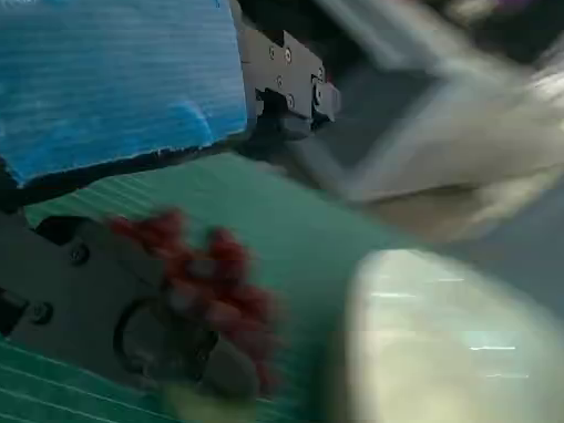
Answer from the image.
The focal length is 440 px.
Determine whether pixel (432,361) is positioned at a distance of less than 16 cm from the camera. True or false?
false
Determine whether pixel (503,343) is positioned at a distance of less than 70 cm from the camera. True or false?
true
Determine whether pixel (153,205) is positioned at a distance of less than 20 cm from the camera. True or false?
false
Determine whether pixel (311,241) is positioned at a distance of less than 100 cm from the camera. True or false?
true
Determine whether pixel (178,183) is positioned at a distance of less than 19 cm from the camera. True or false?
false
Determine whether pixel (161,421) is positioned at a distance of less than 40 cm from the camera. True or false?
true
